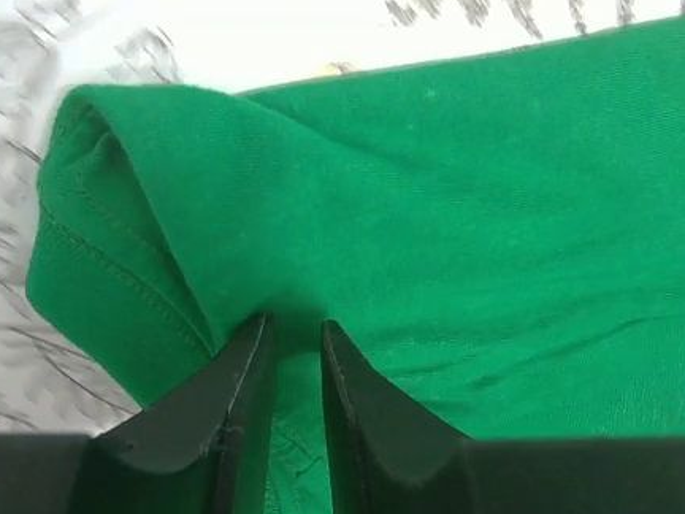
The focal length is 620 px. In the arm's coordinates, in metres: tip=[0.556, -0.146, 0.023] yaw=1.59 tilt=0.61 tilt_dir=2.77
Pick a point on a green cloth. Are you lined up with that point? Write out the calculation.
Green cloth: pixel (558, 237)
Going straight down, the gripper lands at: (292, 330)
Error right in the picture ≈ 0.070 m
Error up in the picture ≈ 0.019 m
Picture right, in the arm's axes = (cos(yaw), sin(yaw)) = (cos(1.59), sin(1.59)) = (-0.019, 1.000)
Picture up, in the arm's axes = (-sin(yaw), cos(yaw)) = (-1.000, -0.019)
Move = error right × picture right + error up × picture up = 0.070 × (-0.019, 1.000) + 0.019 × (-1.000, -0.019) = (-0.020, 0.070) m
Goal = tip + move = (0.556, -0.146) + (-0.020, 0.070) = (0.536, -0.076) m
Distance to move = √((-0.020)² + 0.070²) = 0.073 m
Lined up (within 0.02 m)? 0.073 ≥ 0.02, so no
